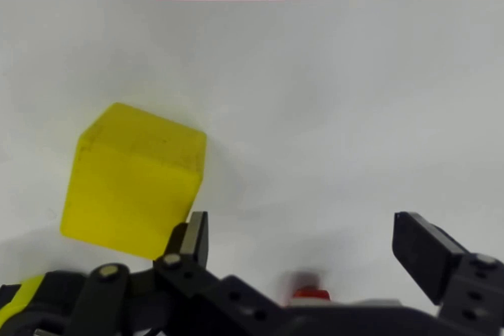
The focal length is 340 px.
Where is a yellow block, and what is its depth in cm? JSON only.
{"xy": [137, 172], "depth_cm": 13.6}
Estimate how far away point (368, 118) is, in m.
0.18
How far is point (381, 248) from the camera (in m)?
0.22
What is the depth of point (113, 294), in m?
0.10
